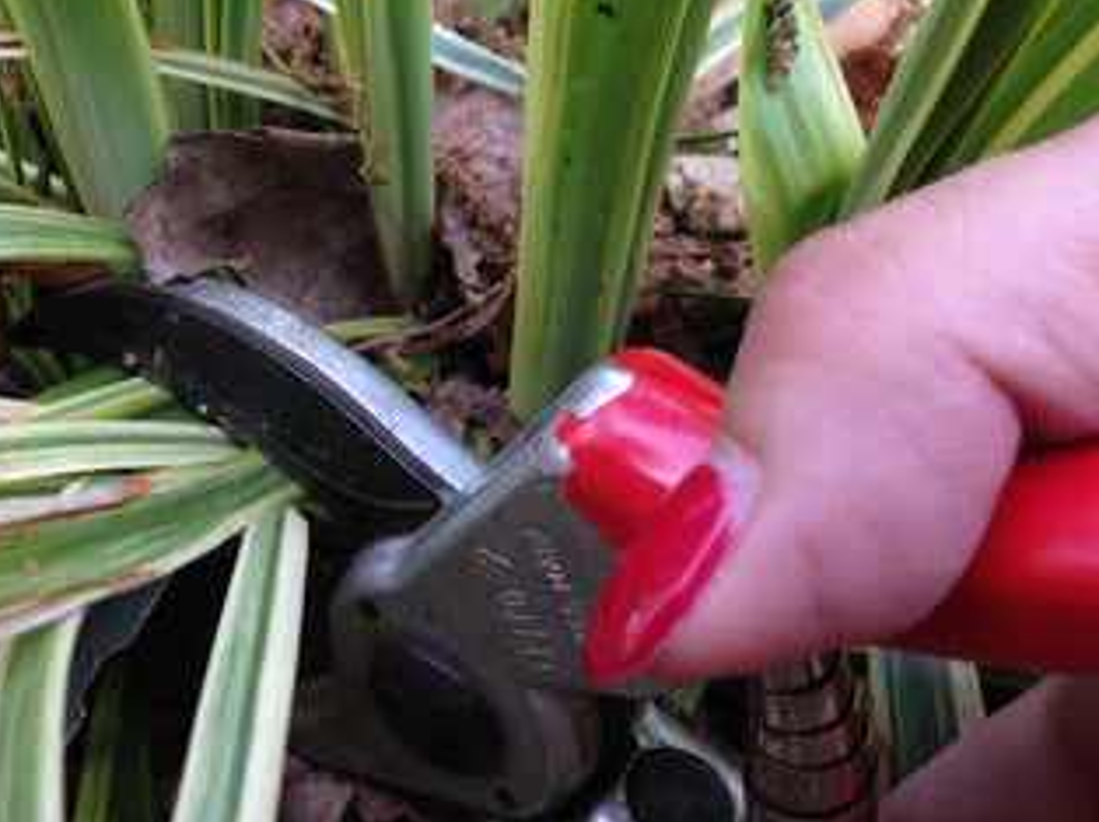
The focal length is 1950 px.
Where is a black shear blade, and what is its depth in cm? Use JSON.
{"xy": [271, 393], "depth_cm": 20.8}
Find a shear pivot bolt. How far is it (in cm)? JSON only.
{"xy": [435, 708], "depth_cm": 20.5}
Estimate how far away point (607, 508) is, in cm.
17.8
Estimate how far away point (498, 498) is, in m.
0.19
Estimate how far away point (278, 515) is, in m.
0.21
